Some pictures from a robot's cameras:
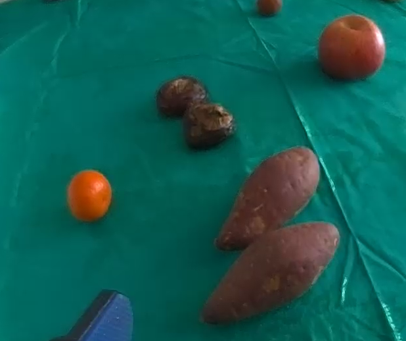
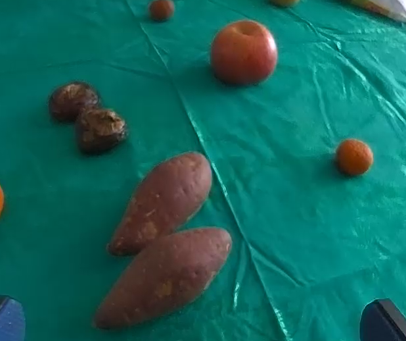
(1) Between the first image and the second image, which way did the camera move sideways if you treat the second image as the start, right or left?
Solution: left
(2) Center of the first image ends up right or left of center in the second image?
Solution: left
